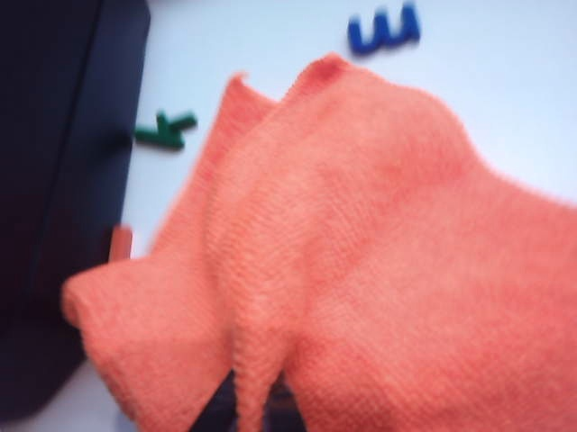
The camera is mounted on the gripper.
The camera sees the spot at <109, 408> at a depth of 151 millimeters.
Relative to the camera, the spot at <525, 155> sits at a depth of 149 millimeters.
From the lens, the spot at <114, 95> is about 208 millimeters away.
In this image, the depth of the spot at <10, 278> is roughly 128 millimeters.
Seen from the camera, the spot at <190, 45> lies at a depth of 243 millimeters.
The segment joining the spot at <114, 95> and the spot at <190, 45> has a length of 61 millimeters.
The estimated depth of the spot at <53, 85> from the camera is 166 millimeters.
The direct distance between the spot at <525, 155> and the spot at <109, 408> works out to 177 millimeters.
